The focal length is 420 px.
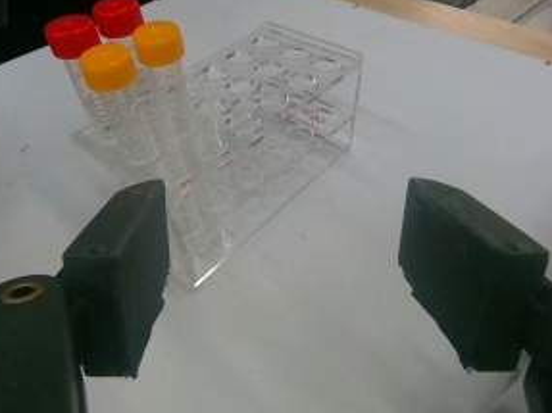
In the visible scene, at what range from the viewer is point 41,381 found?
0.164ft

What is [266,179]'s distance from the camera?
24.2 centimetres

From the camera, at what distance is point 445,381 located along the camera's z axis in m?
0.194

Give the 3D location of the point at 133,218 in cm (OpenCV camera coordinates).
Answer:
(-2.8, 0.2, 8.1)

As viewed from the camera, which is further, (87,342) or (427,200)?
(427,200)

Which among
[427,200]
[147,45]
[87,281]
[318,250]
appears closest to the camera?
[87,281]

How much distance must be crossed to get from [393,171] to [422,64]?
146 mm

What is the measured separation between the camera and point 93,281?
0.226 feet

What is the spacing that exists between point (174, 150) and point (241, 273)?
8.0cm

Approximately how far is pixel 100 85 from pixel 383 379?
0.178m

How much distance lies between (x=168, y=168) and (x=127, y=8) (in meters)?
0.071

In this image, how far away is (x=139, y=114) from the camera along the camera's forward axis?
0.609 ft

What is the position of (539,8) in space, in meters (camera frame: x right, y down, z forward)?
(1.226, -0.924, 2.014)

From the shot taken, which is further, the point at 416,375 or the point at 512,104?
the point at 512,104

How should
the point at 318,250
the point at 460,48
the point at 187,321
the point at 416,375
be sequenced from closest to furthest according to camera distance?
1. the point at 416,375
2. the point at 187,321
3. the point at 318,250
4. the point at 460,48

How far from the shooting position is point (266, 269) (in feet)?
0.779

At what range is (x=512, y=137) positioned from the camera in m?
0.308

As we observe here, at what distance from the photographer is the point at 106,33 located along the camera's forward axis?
181 mm

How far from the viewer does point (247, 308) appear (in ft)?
0.725

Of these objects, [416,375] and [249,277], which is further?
[249,277]

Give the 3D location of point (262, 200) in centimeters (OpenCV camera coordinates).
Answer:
(-0.9, -0.4, 26.7)

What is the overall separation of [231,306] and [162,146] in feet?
0.298

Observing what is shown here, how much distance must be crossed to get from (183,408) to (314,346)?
0.223 feet
